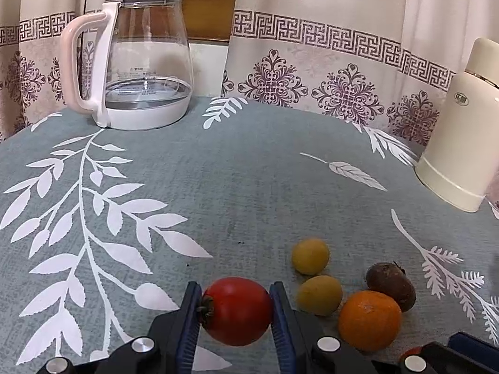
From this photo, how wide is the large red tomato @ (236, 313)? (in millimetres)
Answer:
Best guess: 29 millimetres.
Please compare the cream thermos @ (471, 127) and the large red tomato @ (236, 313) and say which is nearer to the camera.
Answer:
Should be the large red tomato.
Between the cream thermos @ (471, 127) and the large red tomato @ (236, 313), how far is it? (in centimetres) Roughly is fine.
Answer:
About 38 centimetres.
